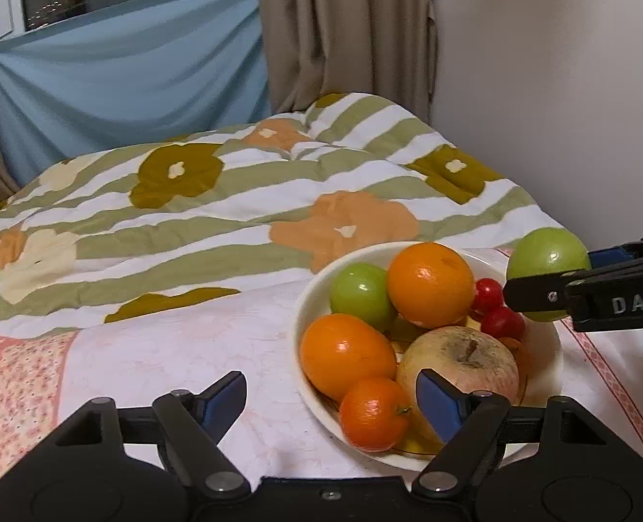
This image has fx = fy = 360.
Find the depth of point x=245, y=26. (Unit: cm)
Roughly 113.6 cm.
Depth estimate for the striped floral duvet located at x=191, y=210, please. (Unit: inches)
Roughly 29.5 in.
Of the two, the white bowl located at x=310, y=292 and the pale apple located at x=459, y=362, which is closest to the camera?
The pale apple.
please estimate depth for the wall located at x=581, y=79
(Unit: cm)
Roughly 65.5 cm.
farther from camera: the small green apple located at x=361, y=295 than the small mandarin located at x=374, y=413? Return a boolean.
True
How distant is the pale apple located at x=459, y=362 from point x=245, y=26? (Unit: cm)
Roughly 139.2 cm.
